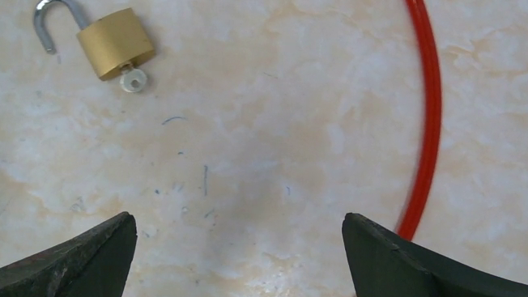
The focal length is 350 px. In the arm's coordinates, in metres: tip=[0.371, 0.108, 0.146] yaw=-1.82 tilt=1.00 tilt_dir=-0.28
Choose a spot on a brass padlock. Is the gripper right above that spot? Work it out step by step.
Brass padlock: at (113, 39)
Going straight down, the gripper lands at: (236, 217)
Offset right in the image: about -0.096 m
Offset up in the image: about 0.134 m
Image right, in the arm's axes = (cos(yaw), sin(yaw)) = (cos(-1.82), sin(-1.82)) = (-0.247, -0.969)
Image up, in the arm's axes = (-sin(yaw), cos(yaw)) = (0.969, -0.247)
Move = offset right * image right + offset up * image up = -0.096 * (-0.247, -0.969) + 0.134 * (0.969, -0.247) = (0.154, 0.060) m
Goal = tip + move = (0.371, 0.108) + (0.154, 0.060) = (0.525, 0.168) m
Length of the move = sqrt(0.154^2 + 0.060^2) = 0.165 m
Lined up (within 0.02 m)? 0.165 >= 0.02, so no
